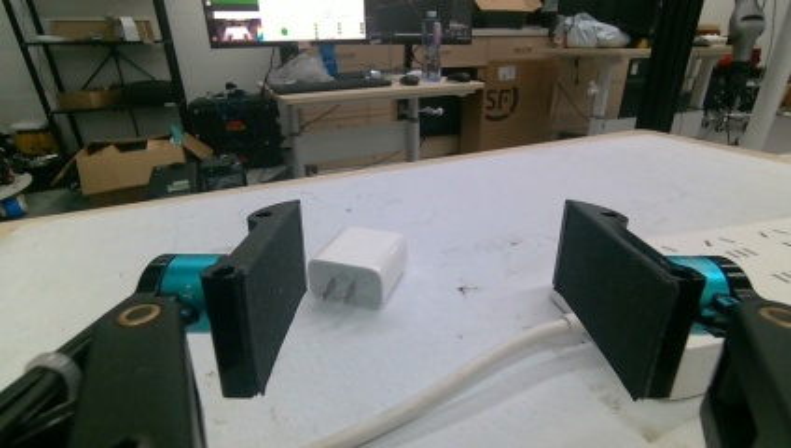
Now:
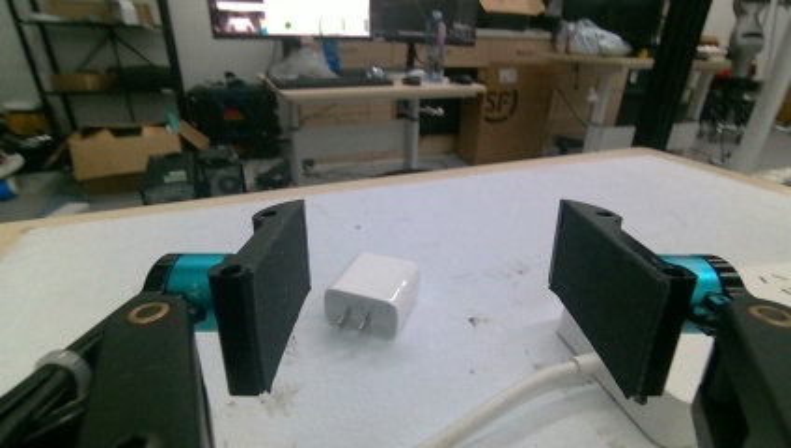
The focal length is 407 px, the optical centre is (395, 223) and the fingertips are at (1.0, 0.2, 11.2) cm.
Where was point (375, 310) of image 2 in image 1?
[360, 279]
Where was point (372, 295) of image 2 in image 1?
[356, 264]
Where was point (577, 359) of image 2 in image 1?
[567, 316]
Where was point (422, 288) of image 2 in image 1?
[410, 261]
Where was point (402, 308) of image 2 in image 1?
[387, 278]
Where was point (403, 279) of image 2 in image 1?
[389, 248]
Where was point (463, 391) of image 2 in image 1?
[450, 354]
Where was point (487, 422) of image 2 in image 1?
[474, 382]
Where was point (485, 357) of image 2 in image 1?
[475, 323]
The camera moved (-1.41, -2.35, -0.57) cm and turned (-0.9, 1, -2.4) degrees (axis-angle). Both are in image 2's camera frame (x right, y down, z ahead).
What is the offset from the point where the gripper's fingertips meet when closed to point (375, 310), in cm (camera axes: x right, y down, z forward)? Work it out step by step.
Match in image 1: (360, 279)
Lens distortion: small
With the camera's turn undone = (360, 279) rotated by (0.9, -1, 2.4) degrees = (351, 271)
Disparity in y = 271 - 310 = -39 px
Pixels from centre = 271 - 223 = 48 px
Depth = (focal length * move down - pixels from centre * move ahead) / disparity = (407 * (-2.35) - 48 * (-0.57)) / (-39) = (-956.45 - (-27.36)) / (-39) = -929.09 / (-39) = 23.8 cm
Right of the camera = (x - centre x) * depth / focal length = (375 - 395) * 23.8 / 407 = -1.2 cm
Down from the camera = (y - centre y) * depth / focal length = (310 - 223) * 23.8 / 407 = 5.1 cm
From the fingertips = (right, down, depth) - fingertips = (-1.2, 5.1, 23.8) - (1.0, 0.2, 11.2) = (-2.2, 4.9, 12.6) cm
Is that point where the fingertips would close? no
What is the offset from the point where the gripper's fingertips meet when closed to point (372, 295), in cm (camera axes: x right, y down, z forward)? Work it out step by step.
Match in image 1: (356, 264)
Lens distortion: small
With the camera's turn undone = (356, 264) rotated by (0.9, -1, 2.4) degrees = (347, 256)
Disparity in y = 256 - 295 = -39 px
Pixels from centre = 256 - 223 = 33 px
Depth = (focal length * move down - pixels from centre * move ahead) / disparity = (407 * (-2.35) - 33 * (-0.57)) / (-39) = (-956.45 - (-18.81)) / (-39) = -937.64 / (-39) = 24.0 cm
Right of the camera = (x - centre x) * depth / focal length = (372 - 395) * 24.0 / 407 = -1.4 cm
Down from the camera = (y - centre y) * depth / focal length = (295 - 223) * 24.0 / 407 = 4.2 cm
From the fingertips = (right, down, depth) - fingertips = (-1.4, 4.2, 24.0) - (1.0, 0.2, 11.2) = (-2.4, 4.0, 12.8) cm
Is that point where the fingertips would close? no
